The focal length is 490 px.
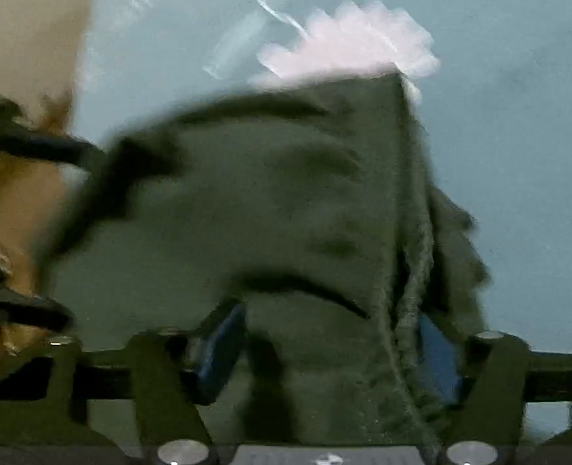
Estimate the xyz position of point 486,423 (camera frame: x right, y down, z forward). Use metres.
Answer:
(0.029, 0.028, 0.064)

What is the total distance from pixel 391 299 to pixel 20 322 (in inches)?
6.22

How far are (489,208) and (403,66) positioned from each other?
117mm

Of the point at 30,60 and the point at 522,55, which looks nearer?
the point at 522,55

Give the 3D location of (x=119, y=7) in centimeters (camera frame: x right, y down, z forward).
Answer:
(-28.4, -36.6, 72.3)

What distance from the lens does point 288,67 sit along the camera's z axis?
1.108ft

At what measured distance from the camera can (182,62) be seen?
0.445 meters

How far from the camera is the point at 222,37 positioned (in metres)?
0.424

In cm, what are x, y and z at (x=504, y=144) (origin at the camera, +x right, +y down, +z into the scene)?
(10.1, -4.0, 20.9)

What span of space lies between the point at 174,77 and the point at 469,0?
28.0cm

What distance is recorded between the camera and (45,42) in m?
1.746

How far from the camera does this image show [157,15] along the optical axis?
579 millimetres

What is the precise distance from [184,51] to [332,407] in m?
0.405

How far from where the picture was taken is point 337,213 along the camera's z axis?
0.575 ft

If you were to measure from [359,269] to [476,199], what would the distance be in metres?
0.076

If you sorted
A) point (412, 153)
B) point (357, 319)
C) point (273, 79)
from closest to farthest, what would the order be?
point (357, 319), point (412, 153), point (273, 79)

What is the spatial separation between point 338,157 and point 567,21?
16.3 centimetres

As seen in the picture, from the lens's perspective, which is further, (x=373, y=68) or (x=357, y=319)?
(x=373, y=68)

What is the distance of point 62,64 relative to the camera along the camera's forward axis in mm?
1837

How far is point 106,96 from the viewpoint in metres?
0.523

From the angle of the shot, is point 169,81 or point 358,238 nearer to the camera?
point 358,238

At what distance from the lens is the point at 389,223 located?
0.545 feet

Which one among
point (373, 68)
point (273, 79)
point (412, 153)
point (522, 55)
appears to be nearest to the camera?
point (412, 153)
